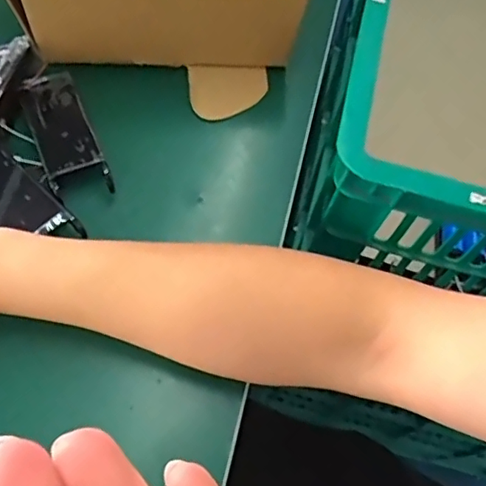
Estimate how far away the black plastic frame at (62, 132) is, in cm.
39.4
